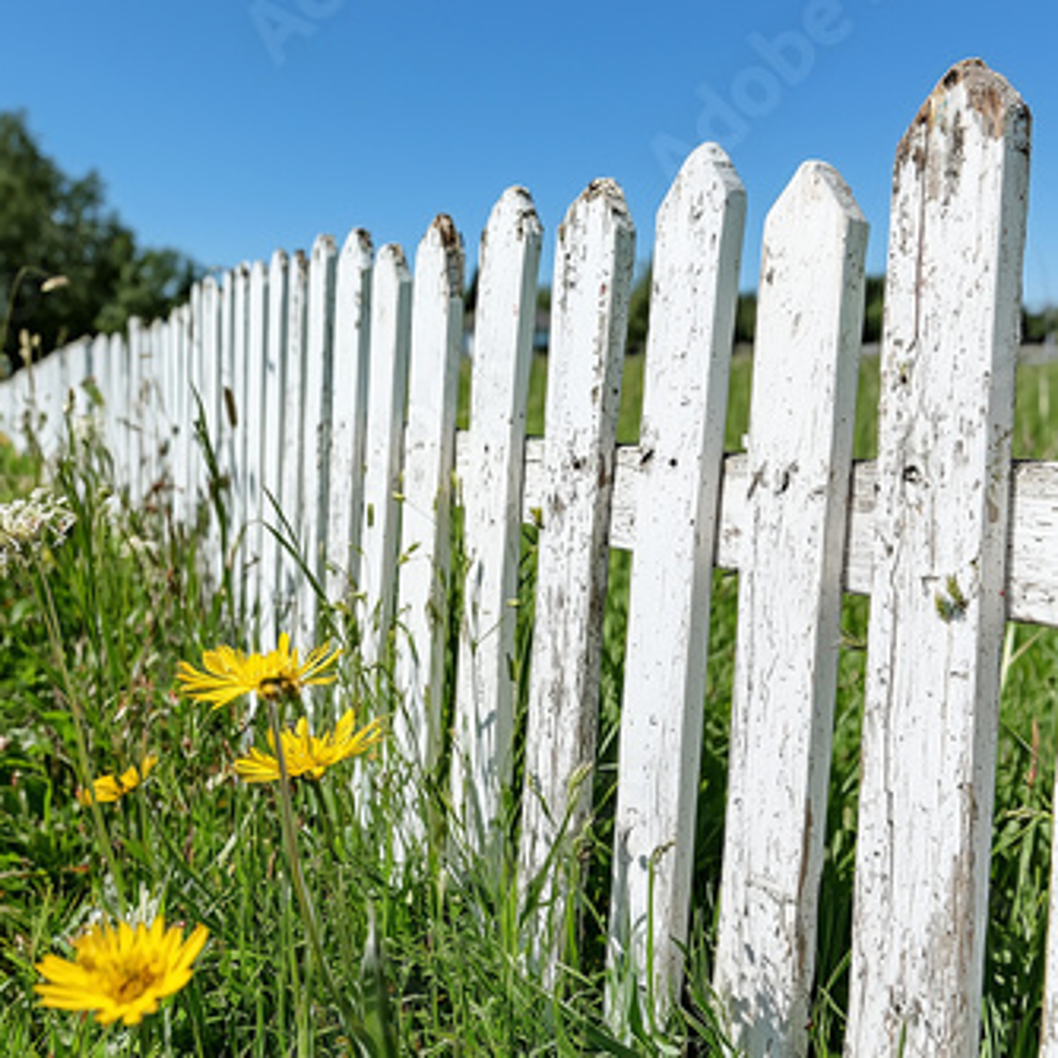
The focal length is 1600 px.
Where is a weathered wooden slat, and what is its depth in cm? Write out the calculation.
Pixel: (673, 581)
Opposite edges: (622, 1024), (711, 144)
Size in the image = √((711 − 622)² + (1024 − 144)²) = 884 px
Actual size ≈ 85.0 cm
Depth = focal length × actual size / size in the image = 1600 × 85.0 / 884 = 153.8 cm
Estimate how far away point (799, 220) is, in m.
1.42
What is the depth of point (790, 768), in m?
1.43
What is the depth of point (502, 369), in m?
1.79
